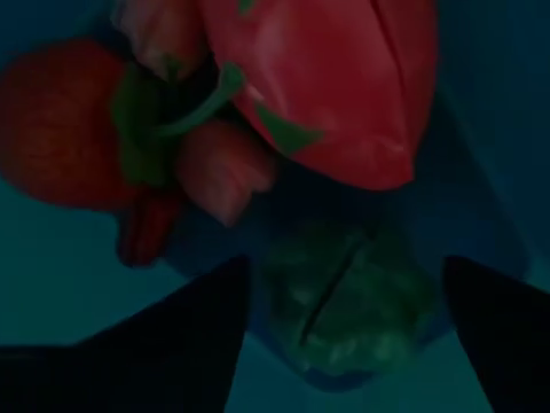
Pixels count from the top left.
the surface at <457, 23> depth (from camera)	0.103 m.
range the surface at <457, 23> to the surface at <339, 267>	0.080 m.
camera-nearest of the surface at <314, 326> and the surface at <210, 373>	The surface at <210, 373>.
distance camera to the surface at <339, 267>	0.113 m.
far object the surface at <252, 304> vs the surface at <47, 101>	The surface at <252, 304>.
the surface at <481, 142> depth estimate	0.118 m.
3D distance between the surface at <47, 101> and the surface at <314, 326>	0.089 m.
